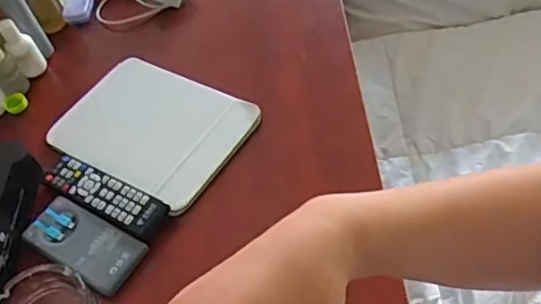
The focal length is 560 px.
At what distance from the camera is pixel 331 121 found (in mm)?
740

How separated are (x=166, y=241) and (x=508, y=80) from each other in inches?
30.14

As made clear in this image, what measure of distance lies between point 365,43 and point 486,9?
0.935ft

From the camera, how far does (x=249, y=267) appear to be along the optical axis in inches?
9.88

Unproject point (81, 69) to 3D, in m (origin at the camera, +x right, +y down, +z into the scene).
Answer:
(-0.301, -0.132, 0.897)

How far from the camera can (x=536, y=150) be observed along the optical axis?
947mm

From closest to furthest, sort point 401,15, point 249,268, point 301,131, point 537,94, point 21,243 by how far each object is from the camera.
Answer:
1. point 249,268
2. point 21,243
3. point 301,131
4. point 537,94
5. point 401,15

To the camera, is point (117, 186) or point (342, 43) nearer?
point (117, 186)

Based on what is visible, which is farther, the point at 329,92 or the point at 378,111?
the point at 378,111

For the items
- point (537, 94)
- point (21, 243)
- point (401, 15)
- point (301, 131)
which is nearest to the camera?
point (21, 243)

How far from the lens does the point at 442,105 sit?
105.8cm

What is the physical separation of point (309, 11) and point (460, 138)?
0.378m

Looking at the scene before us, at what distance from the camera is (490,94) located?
1068mm

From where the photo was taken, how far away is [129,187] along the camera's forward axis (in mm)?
663

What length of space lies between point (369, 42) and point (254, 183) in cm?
62.3

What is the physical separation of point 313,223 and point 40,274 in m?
0.433

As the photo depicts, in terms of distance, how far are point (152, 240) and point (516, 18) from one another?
0.934m

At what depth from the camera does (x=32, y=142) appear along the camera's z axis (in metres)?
0.788

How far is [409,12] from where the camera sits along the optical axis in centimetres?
123.2

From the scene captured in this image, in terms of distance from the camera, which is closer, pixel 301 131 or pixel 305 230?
pixel 305 230

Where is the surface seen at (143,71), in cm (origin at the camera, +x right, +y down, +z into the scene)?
(-18.3, -11.7, 81.1)

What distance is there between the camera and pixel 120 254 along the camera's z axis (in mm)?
616

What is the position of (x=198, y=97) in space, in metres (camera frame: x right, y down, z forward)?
(-0.099, -0.074, 0.768)
